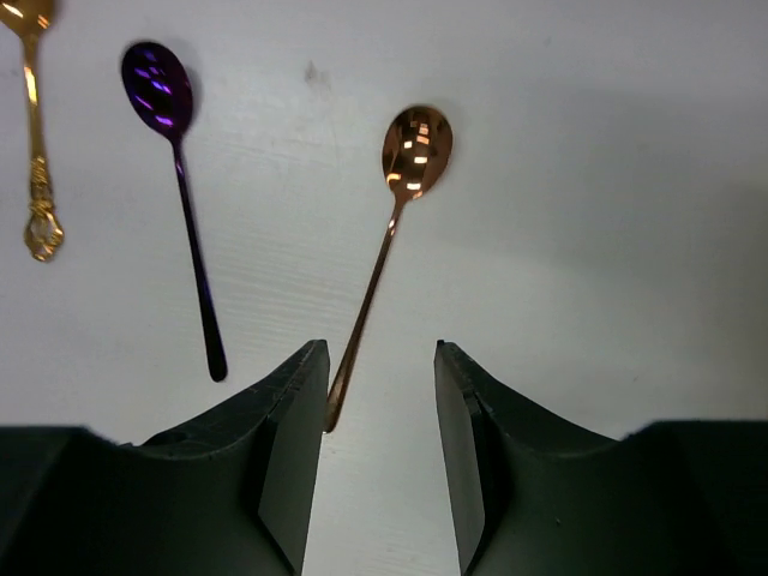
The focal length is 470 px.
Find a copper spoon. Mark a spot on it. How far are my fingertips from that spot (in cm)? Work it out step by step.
Where the fingertips would meet: pixel (379, 352), depth ≈ 14.9 cm
Copper spoon: pixel (420, 137), depth ≈ 26.2 cm
Forward = object depth - fingertip depth = 26.2 - 14.9 = 11.3 cm
Right of the fingertips ≈ 2.3 cm
Down from the fingertips ≈ -10.3 cm
Straight-line distance = √(forward² + right² + down²) = √(11.3² + 2.3² + (-10.3)²) = 15.5 cm
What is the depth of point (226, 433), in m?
0.077
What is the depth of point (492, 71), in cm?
28.2
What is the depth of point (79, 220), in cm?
30.3
